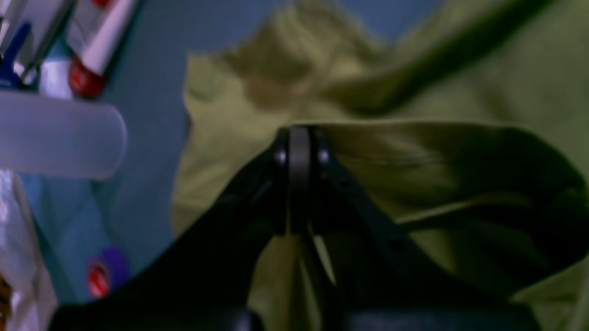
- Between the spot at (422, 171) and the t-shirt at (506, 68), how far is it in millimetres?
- 71 millimetres
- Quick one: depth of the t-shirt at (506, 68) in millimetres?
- 130 millimetres
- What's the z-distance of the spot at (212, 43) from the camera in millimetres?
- 216 millimetres
